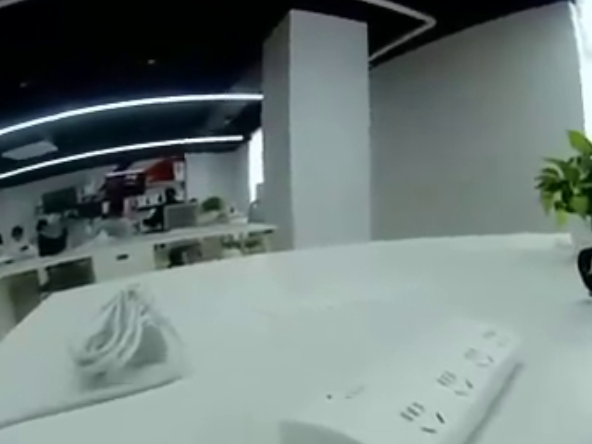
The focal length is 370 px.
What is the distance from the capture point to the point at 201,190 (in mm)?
5644

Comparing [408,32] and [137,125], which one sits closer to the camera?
[408,32]

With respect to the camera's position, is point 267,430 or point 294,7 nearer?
point 267,430

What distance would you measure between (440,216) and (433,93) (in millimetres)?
1159

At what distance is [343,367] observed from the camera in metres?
0.288

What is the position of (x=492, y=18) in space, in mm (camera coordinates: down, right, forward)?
(-1786, 1449, 2401)

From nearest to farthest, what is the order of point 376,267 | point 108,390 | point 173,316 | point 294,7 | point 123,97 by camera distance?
1. point 108,390
2. point 173,316
3. point 376,267
4. point 294,7
5. point 123,97

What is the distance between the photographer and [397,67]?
11.728 feet

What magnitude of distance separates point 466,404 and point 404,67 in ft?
12.551

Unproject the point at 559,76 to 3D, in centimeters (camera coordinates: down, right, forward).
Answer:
(-112.6, 166.5, 191.9)

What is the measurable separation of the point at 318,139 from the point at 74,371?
8.658ft

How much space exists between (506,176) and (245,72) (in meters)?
3.301

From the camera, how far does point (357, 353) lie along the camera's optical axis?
1.030 feet

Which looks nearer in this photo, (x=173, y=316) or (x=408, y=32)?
(x=173, y=316)

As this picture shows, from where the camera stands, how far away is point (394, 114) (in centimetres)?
365.0

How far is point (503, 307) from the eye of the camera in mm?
406

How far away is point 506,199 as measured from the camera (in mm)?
2418

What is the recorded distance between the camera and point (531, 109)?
7.132 feet

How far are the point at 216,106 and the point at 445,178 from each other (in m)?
3.823

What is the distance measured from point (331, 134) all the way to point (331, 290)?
95.43 inches

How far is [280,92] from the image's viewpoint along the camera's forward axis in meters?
2.869

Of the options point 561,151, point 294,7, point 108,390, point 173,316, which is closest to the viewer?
point 108,390

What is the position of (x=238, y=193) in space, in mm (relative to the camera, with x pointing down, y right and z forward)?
(-458, -904, 5773)
